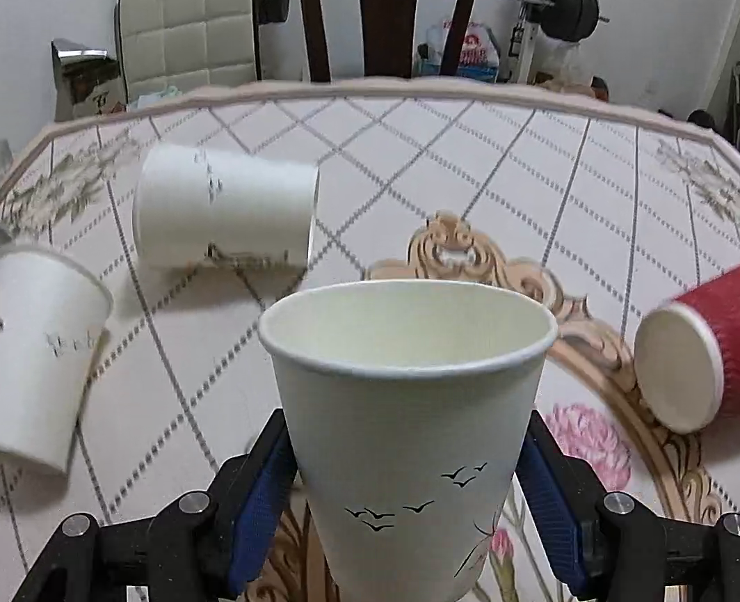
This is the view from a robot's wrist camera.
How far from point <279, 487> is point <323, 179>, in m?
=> 0.235 metres.
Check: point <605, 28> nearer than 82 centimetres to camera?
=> No.
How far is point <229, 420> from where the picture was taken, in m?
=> 0.176 metres.
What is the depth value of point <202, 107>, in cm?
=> 38.1 centimetres.
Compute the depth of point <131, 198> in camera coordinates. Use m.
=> 0.282 metres.
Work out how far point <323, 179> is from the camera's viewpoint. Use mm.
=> 291 millimetres.
